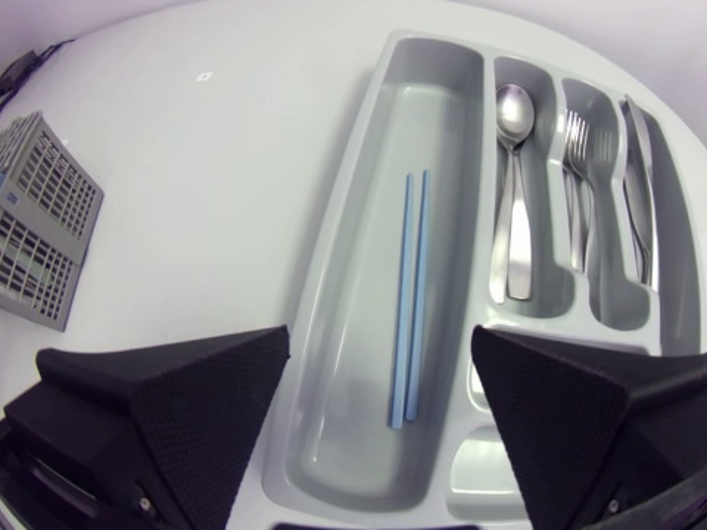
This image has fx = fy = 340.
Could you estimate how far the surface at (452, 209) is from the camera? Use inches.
9.0in

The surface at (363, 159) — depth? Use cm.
20.3cm

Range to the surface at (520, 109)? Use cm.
24.5cm

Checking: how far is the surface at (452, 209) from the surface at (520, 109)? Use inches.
4.9in

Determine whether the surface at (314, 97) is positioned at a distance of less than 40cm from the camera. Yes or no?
yes

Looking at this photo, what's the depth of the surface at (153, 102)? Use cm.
31.1cm

